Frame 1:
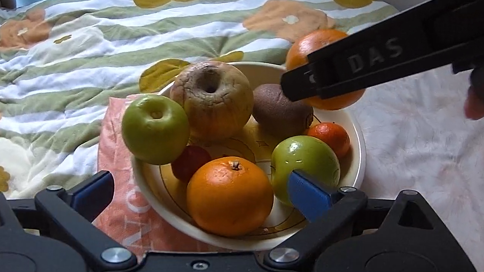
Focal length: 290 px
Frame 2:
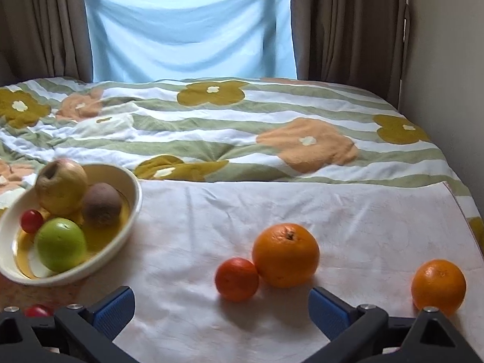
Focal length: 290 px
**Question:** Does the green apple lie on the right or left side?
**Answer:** left

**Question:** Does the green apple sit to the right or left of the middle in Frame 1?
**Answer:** left

